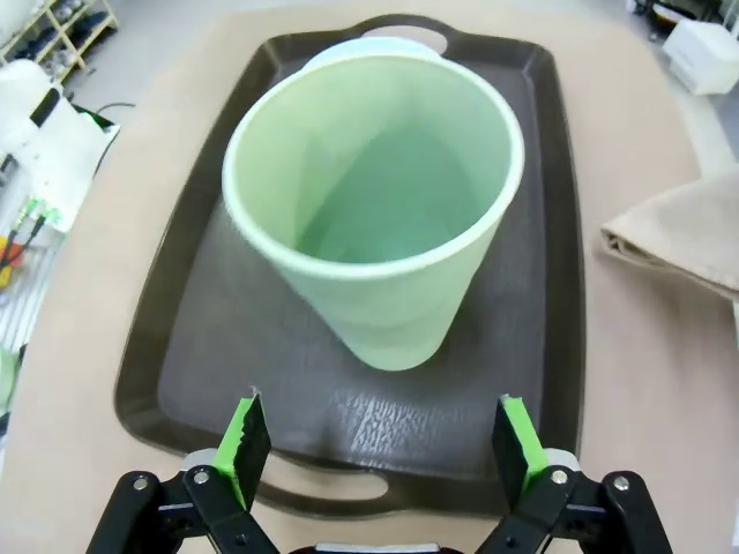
Q: What distance separates the pale green tumbler at x=375, y=221 from the camera in millimetres? No need to be exact. Number only.
A: 209
Q: Say which is more distant from the camera: the surface at x=425, y=537 or the surface at x=282, y=284.
A: surface at x=282, y=284
Q: the depth at the surface at x=131, y=83 in millimetres? No need to be exact. Number only.
A: 1850
Q: I want to know how far the surface at x=363, y=206 is from the camera. Measure in millimetres. No need to be exact. Number only.
A: 199
